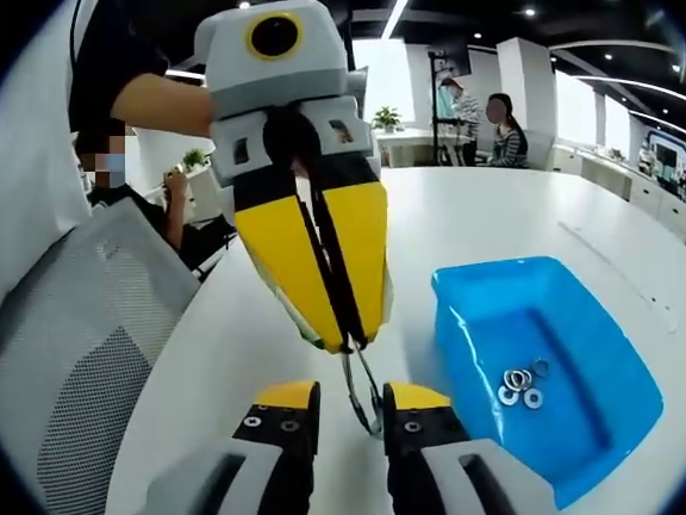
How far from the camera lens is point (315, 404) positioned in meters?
0.083

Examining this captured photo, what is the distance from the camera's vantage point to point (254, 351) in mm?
191

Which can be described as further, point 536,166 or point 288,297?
point 536,166

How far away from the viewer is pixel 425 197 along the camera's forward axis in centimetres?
46.8

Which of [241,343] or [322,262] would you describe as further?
[241,343]

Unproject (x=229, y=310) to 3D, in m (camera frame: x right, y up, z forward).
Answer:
(-0.120, -0.054, 0.241)

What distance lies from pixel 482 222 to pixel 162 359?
0.453 meters

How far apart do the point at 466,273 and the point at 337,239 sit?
0.132 meters

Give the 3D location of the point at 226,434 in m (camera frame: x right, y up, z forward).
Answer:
(-0.080, -0.116, 0.124)

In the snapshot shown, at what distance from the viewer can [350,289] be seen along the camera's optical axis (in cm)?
6.3

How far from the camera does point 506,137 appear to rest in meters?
1.572

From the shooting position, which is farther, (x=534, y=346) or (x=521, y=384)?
(x=534, y=346)

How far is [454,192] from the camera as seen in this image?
18.91 inches

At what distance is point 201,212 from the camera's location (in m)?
3.111

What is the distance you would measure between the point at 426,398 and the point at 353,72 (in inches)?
38.66

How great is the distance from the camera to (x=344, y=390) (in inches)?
5.98

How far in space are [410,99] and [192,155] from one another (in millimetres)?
3656

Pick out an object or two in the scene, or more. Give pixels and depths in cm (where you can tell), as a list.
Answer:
- mesh chair [89,373]
- thin metal tweezers [353,391]
- blue container [566,299]: 13.9 cm
